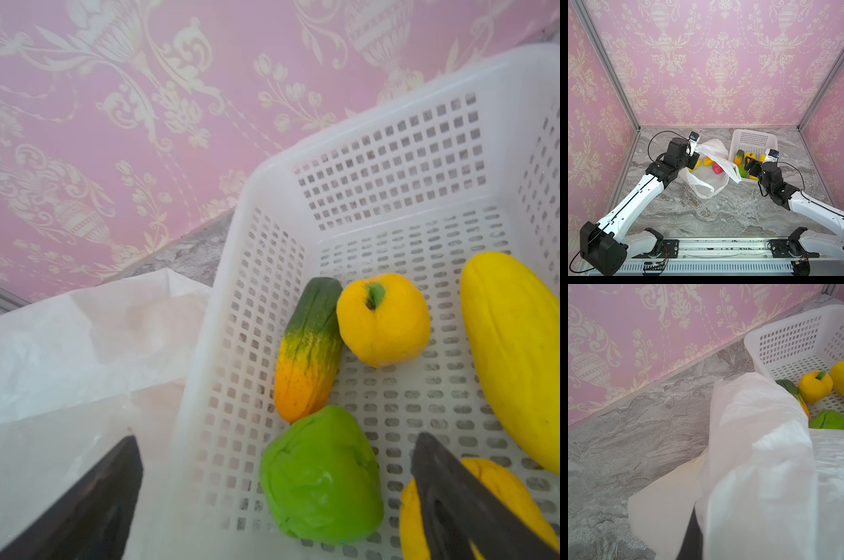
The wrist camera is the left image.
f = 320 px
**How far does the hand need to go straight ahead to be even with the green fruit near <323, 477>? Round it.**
5 cm.

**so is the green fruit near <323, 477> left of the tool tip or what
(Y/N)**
N.

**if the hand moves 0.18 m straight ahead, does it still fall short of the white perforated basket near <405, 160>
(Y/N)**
Y.

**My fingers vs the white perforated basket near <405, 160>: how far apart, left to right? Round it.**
Right by 12 cm.

